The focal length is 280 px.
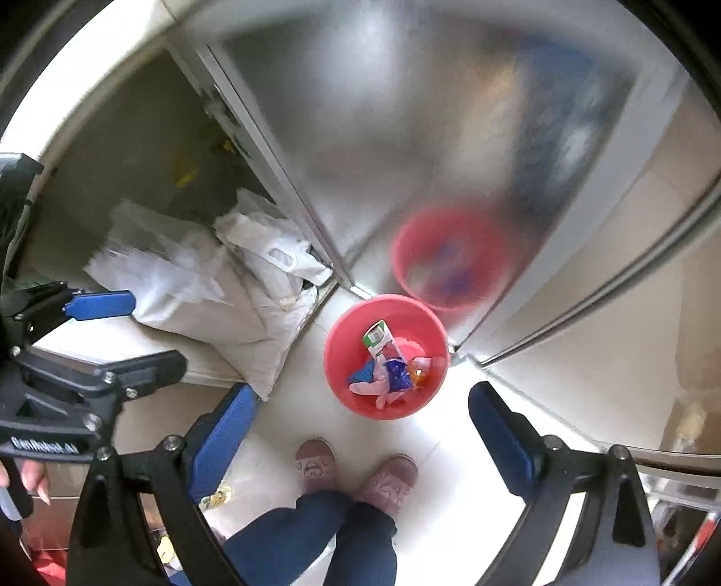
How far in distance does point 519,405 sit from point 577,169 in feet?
2.137

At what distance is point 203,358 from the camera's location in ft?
1.519

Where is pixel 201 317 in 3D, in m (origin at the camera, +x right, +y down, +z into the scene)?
(-0.277, 0.021, 0.403)

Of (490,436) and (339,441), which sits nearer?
(490,436)

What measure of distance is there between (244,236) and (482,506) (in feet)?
2.738

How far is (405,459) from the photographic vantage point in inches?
22.23

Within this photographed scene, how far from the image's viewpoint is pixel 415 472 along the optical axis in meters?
0.542

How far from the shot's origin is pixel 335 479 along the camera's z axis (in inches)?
21.62

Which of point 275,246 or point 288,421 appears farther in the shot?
point 288,421

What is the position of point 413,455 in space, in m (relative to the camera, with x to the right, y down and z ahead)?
(0.122, 0.370, 0.585)

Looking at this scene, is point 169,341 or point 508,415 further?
point 169,341

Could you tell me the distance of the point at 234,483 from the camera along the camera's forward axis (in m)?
0.614

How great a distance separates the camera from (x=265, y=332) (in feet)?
1.887

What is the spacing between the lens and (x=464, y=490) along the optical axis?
534 mm

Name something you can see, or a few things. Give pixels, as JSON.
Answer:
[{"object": "red bin", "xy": [343, 365]}]

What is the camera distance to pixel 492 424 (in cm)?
7.6

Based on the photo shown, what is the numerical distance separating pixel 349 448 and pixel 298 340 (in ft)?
1.023

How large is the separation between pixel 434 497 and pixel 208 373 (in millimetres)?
606
